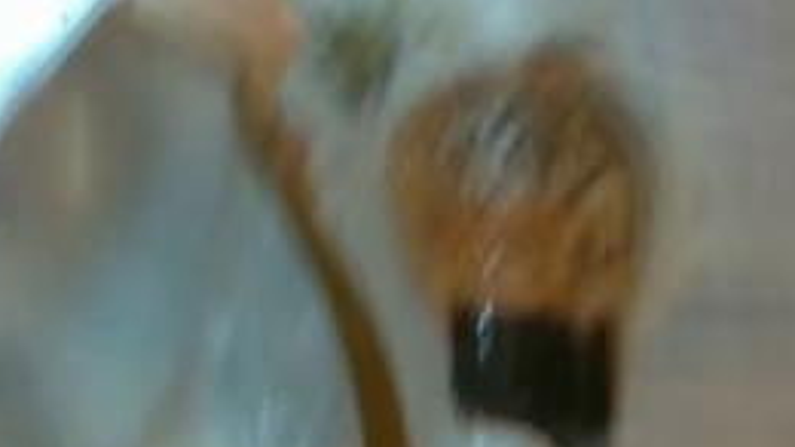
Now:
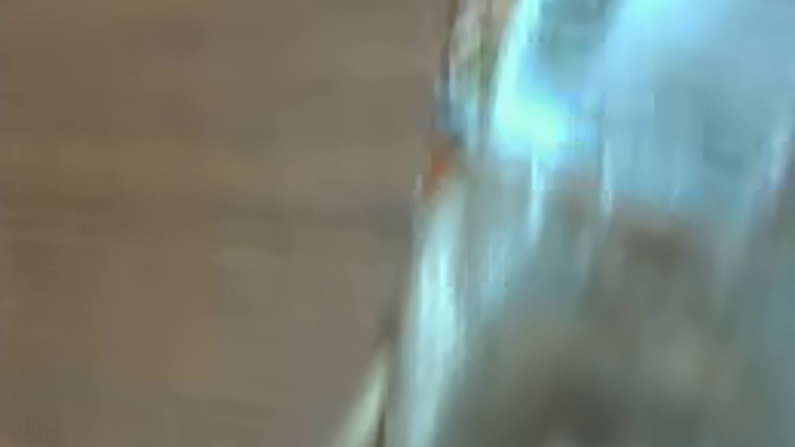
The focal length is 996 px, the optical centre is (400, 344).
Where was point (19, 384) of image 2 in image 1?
out of view
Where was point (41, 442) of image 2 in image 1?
out of view
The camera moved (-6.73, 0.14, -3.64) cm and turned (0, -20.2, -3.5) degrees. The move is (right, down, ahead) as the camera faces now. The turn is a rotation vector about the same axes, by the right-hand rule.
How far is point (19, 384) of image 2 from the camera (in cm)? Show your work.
Match in image 1: out of view, so can't triangulate
Depth by eye ≈ 23.4 cm
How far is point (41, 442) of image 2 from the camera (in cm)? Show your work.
Match in image 1: out of view, so can't triangulate
Depth by eye ≈ 23.4 cm
